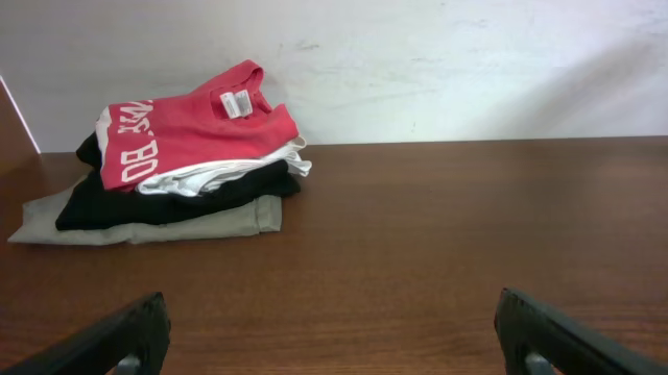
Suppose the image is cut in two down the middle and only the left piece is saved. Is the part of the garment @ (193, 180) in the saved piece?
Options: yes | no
yes

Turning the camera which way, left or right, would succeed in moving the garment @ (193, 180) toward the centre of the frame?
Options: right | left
left

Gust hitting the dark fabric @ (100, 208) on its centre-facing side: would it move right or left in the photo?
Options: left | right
left

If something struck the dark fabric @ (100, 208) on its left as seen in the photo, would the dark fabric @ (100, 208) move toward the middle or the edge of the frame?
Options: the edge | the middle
the middle

